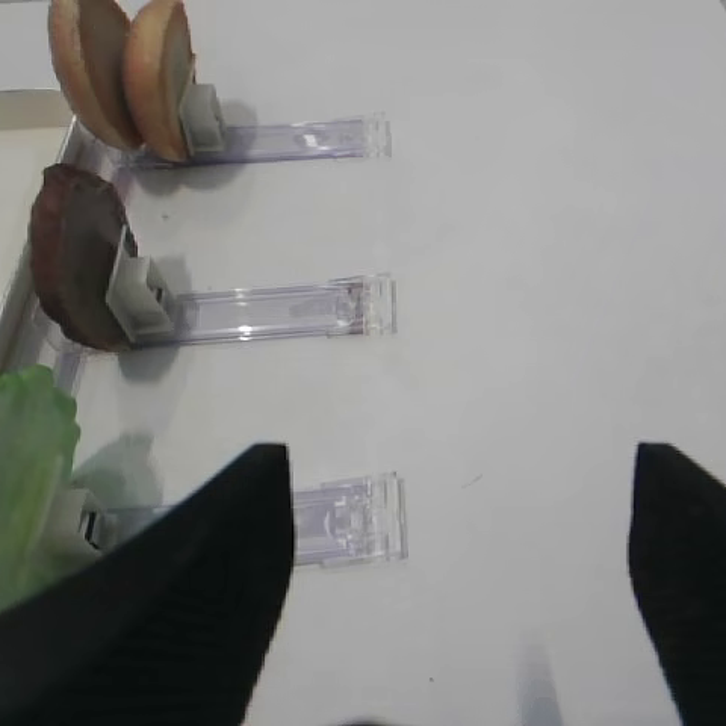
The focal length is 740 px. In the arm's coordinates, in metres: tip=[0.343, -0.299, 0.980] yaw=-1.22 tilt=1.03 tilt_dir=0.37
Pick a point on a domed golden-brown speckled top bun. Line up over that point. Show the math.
Domed golden-brown speckled top bun: at (94, 68)
Where the gripper would land: below the picture
Offset right in the picture ≈ -0.206 m
Offset up in the picture ≈ 0.313 m
Picture right, in the arm's axes = (cos(yaw), sin(yaw)) = (cos(-1.22), sin(-1.22)) = (0.344, -0.939)
Picture up, in the arm's axes = (-sin(yaw), cos(yaw)) = (0.939, 0.344)
Move = offset right × picture right + offset up × picture up = -0.206 × (0.344, -0.939) + 0.313 × (0.939, 0.344) = (0.223, 0.301) m
Goal = tip + move = (0.343, -0.299) + (0.223, 0.301) = (0.566, 0.002) m
Length of the move = √(0.223² + 0.301²) = 0.375 m
Lined up before the move (within 0.02 m)? 0.375 ≥ 0.02, so no
